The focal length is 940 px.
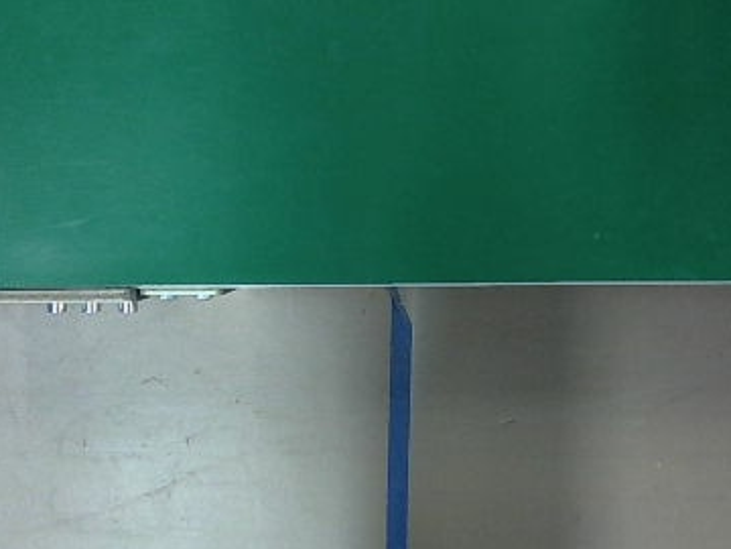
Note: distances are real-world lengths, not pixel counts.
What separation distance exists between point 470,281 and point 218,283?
10.0 centimetres

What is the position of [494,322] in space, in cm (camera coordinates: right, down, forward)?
(6.1, 2.3, 44.7)

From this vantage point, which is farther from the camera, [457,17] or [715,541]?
[715,541]

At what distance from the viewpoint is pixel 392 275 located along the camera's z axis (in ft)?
1.230

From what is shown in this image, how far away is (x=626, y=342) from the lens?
1.471 ft

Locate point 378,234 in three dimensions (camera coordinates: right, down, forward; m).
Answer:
(0.005, -0.015, 0.375)

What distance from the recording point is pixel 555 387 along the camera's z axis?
0.449 meters

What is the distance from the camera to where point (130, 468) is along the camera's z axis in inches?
17.62

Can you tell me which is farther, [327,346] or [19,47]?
[327,346]

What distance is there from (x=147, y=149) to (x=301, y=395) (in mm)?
140

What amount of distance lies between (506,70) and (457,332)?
0.129 metres

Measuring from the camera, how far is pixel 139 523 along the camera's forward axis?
17.66 inches

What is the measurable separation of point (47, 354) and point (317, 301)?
0.131 meters

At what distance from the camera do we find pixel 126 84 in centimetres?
37.4

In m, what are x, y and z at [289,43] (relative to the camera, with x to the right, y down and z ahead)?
(-0.030, -0.089, 0.374)

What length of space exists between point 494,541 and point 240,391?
5.66 inches

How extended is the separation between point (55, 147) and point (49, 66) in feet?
0.101

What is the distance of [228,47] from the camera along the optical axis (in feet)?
1.226

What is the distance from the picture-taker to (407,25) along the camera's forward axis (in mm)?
374

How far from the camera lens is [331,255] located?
37.5 centimetres

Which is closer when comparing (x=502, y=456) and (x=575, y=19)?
(x=575, y=19)
